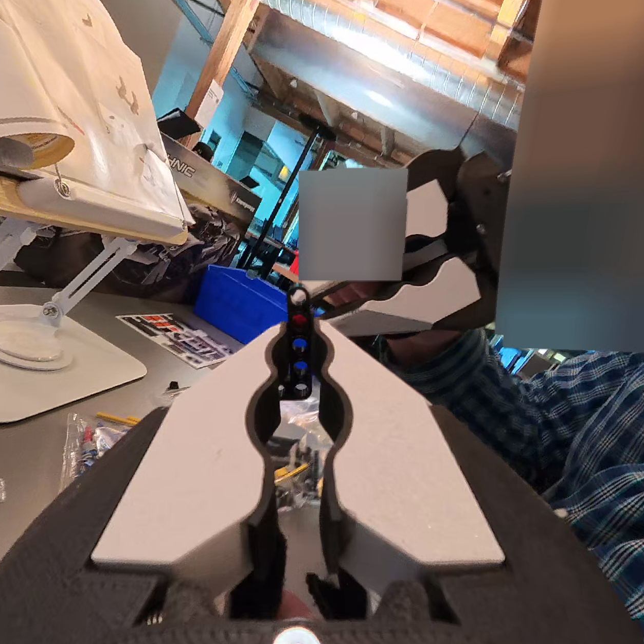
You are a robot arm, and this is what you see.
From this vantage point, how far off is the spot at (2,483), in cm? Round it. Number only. 24
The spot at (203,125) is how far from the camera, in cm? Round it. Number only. 475
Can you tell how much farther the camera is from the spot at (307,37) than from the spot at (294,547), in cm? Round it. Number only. 429
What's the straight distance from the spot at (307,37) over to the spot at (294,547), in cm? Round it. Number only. 527
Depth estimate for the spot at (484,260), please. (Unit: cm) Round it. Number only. 22
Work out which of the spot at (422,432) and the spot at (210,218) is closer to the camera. spot at (422,432)
